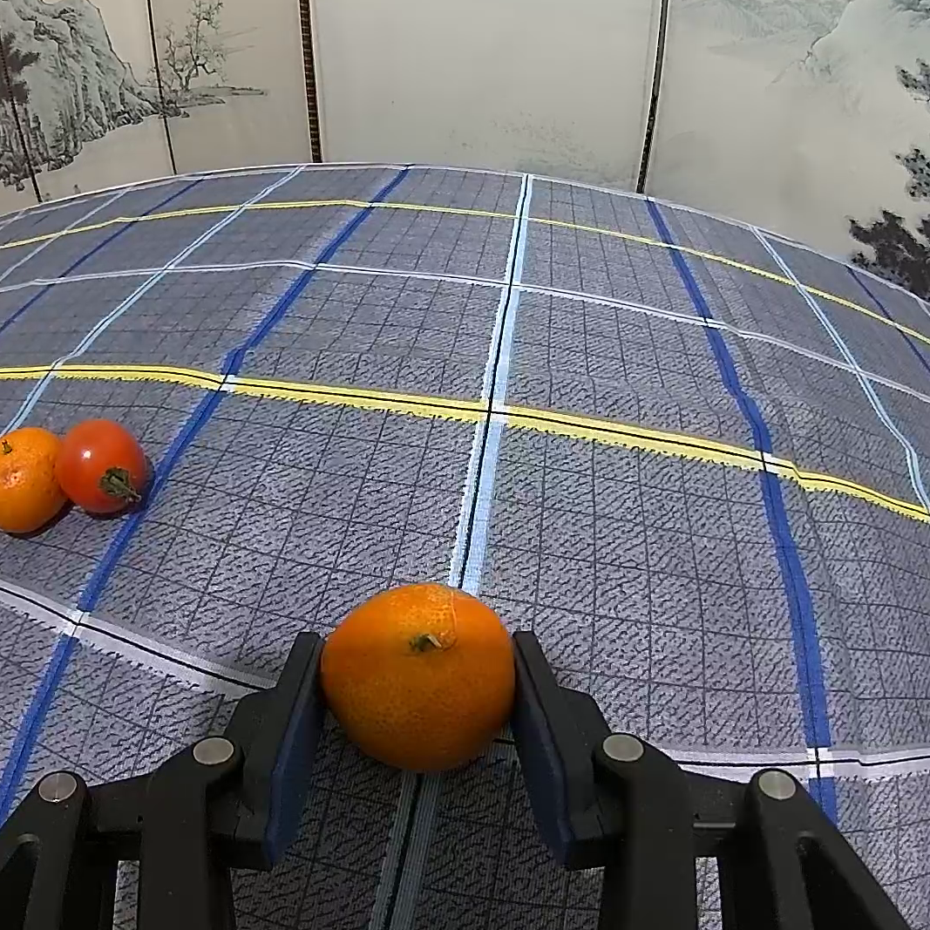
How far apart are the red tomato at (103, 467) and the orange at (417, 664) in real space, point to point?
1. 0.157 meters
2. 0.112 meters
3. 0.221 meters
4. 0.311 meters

2.

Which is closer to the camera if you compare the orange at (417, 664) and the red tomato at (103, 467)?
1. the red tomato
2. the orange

2.

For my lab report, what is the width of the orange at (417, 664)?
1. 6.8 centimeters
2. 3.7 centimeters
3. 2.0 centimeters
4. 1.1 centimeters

2.

